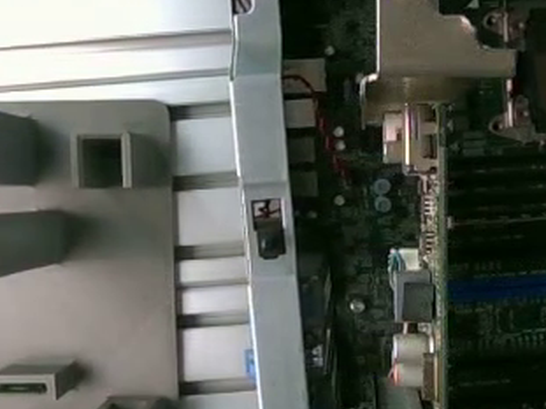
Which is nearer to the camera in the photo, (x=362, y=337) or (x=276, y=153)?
(x=276, y=153)

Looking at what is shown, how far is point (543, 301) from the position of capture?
0.36m

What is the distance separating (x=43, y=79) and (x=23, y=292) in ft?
0.40

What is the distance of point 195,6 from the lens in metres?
0.40

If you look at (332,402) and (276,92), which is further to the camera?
(332,402)

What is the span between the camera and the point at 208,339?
0.41 m

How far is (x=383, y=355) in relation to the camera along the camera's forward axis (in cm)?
37.3

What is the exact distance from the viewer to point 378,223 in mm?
373

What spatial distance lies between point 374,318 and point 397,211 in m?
0.06

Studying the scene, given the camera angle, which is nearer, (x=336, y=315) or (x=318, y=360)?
(x=318, y=360)

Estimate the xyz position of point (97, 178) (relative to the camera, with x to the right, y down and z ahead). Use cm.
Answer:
(-9.0, -1.3, 37.9)

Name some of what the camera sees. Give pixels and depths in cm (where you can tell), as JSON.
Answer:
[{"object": "grey fixture", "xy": [25, 285]}, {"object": "gpu", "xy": [415, 144]}, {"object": "case wall", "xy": [262, 162], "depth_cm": 23.0}]

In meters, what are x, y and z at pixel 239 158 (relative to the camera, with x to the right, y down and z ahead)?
(-0.010, -0.015, 0.231)

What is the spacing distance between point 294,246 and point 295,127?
0.437 ft

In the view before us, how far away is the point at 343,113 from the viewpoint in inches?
14.67

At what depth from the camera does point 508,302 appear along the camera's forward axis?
366mm

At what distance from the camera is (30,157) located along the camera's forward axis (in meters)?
0.41

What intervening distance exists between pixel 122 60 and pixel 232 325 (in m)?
0.16
